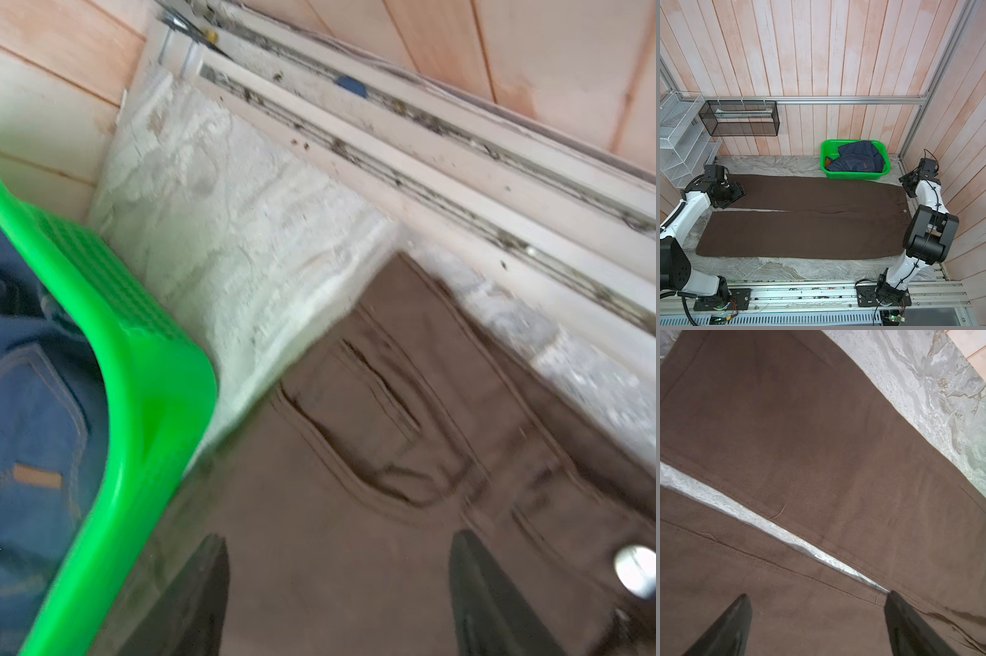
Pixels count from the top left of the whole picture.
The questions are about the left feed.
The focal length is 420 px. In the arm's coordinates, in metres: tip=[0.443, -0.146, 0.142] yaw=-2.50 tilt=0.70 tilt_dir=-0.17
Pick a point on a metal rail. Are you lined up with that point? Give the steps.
Metal rail: pixel (604, 212)
Spot straight below the gripper: (460, 434)
Gap right in the image ≈ 0.065 m
Gap up in the image ≈ 0.105 m
Image right, in the arm's axes = (cos(yaw), sin(yaw)) = (cos(-2.50), sin(-2.50)) = (-0.801, -0.598)
Image up, in the arm's axes = (-sin(yaw), cos(yaw)) = (0.598, -0.801)
Move = gap right × image right + gap up × image up = 0.065 × (-0.801, -0.598) + 0.105 × (0.598, -0.801) = (0.011, -0.123) m
New position = tip + move = (0.443, -0.146) + (0.011, -0.123) = (0.454, -0.269) m
Length of the move = √(0.011² + (-0.123)²) = 0.123 m
Lined up (within 0.02 m)? 0.123 ≥ 0.02, so no
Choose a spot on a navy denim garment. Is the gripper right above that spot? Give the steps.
Navy denim garment: pixel (14, 392)
Spot straight below the gripper: (460, 434)
Gap right in the image ≈ -0.248 m
Gap up in the image ≈ 0.013 m
Image right, in the arm's axes = (cos(yaw), sin(yaw)) = (cos(-2.50), sin(-2.50)) = (-0.801, -0.598)
Image up, in the arm's axes = (-sin(yaw), cos(yaw)) = (0.598, -0.801)
Move = gap right × image right + gap up × image up = -0.248 × (-0.801, -0.598) + 0.013 × (0.598, -0.801) = (0.206, 0.138) m
New position = tip + move = (0.443, -0.146) + (0.206, 0.138) = (0.649, -0.008) m
Length of the move = √(0.206² + 0.138²) = 0.248 m
Lined up (within 0.02 m)? 0.248 ≥ 0.02, so no
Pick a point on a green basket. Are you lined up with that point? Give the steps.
Green basket: pixel (154, 352)
Spot straight below the gripper: (460, 434)
Gap right in the image ≈ -0.152 m
Gap up in the image ≈ 0.037 m
Image right, in the arm's axes = (cos(yaw), sin(yaw)) = (cos(-2.50), sin(-2.50)) = (-0.801, -0.598)
Image up, in the arm's axes = (-sin(yaw), cos(yaw)) = (0.598, -0.801)
Move = gap right × image right + gap up × image up = -0.152 × (-0.801, -0.598) + 0.037 × (0.598, -0.801) = (0.144, 0.061) m
New position = tip + move = (0.443, -0.146) + (0.144, 0.061) = (0.587, -0.085) m
Length of the move = √(0.144² + 0.061²) = 0.156 m
Lined up (within 0.02 m)? 0.156 ≥ 0.02, so no
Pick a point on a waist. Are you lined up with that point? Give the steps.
Waist: pixel (397, 280)
Spot straight below the gripper: (460, 434)
Gap right in the image ≈ -0.028 m
Gap up in the image ≈ 0.071 m
Image right, in the arm's axes = (cos(yaw), sin(yaw)) = (cos(-2.50), sin(-2.50)) = (-0.801, -0.598)
Image up, in the arm's axes = (-sin(yaw), cos(yaw)) = (0.598, -0.801)
Move = gap right × image right + gap up × image up = -0.028 × (-0.801, -0.598) + 0.071 × (0.598, -0.801) = (0.065, -0.040) m
New position = tip + move = (0.443, -0.146) + (0.065, -0.040) = (0.508, -0.186) m
Length of the move = √(0.065² + (-0.040)²) = 0.076 m
Lined up (within 0.02 m)? 0.076 ≥ 0.02, so no
